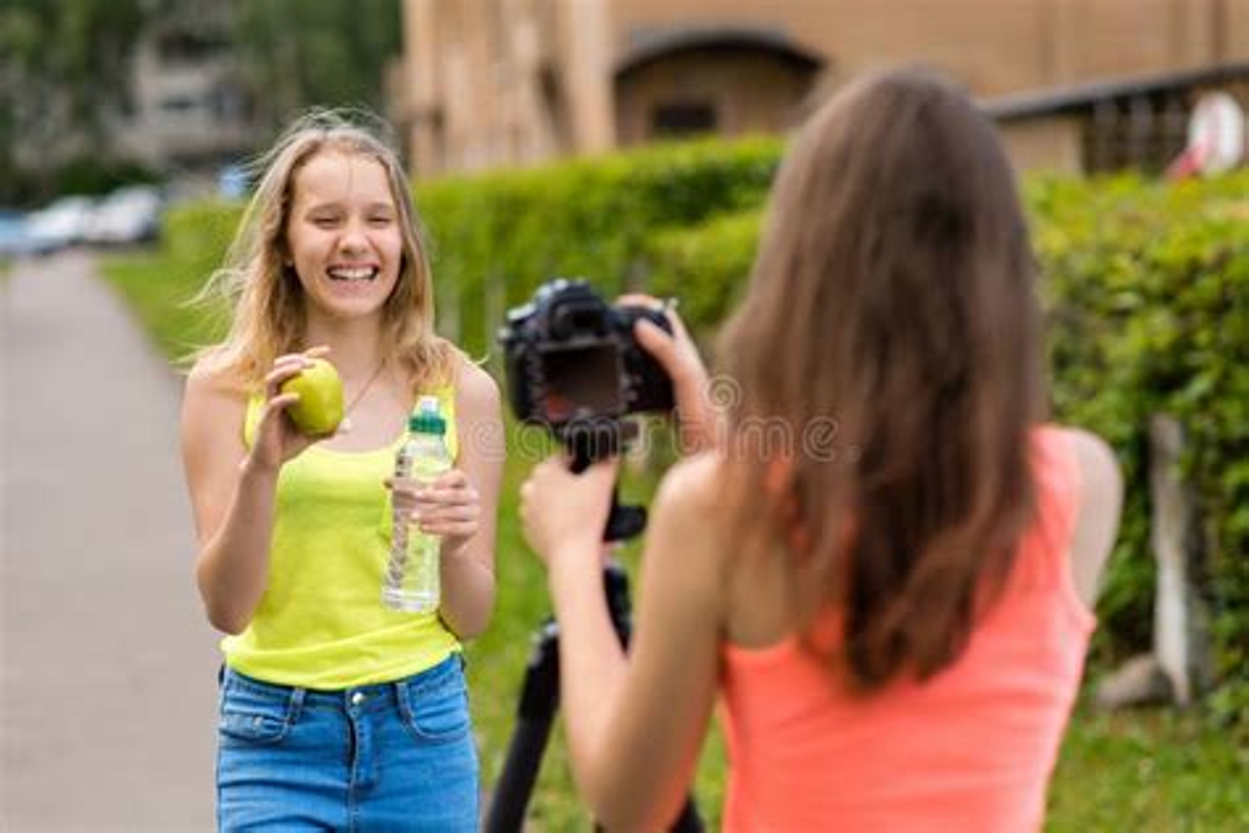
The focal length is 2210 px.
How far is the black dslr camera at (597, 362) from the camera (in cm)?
232.8
